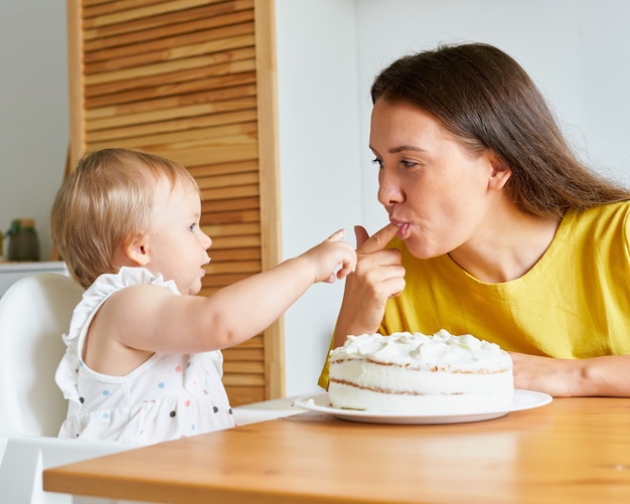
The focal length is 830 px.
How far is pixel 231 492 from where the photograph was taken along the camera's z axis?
0.59m

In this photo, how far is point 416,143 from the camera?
1.48 m

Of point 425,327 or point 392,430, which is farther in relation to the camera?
point 425,327

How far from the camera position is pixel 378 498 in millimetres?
543

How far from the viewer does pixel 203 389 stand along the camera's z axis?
1.28 meters

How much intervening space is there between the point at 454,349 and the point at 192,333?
35 cm

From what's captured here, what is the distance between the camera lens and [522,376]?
120 cm

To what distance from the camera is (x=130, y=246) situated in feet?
4.36

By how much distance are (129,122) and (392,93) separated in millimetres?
2025

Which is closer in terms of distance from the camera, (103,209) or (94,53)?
(103,209)

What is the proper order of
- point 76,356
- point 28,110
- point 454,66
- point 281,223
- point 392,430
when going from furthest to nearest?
1. point 28,110
2. point 281,223
3. point 454,66
4. point 76,356
5. point 392,430

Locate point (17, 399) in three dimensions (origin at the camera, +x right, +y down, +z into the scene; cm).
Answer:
(-44, 22, 121)

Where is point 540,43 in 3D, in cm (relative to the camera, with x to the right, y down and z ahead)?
(87, -80, 316)

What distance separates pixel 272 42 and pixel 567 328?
1.82 m

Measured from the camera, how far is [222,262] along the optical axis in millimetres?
3117

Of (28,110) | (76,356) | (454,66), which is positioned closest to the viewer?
(76,356)

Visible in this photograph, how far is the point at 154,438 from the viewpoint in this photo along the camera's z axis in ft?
3.85

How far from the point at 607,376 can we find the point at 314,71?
2.27 metres

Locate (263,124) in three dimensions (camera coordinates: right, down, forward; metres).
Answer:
(-0.19, -0.47, 3.01)

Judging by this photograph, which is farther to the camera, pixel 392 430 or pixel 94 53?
pixel 94 53

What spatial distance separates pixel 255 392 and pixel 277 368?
0.50ft

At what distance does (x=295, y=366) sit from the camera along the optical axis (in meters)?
3.07

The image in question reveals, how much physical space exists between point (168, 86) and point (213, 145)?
0.34m
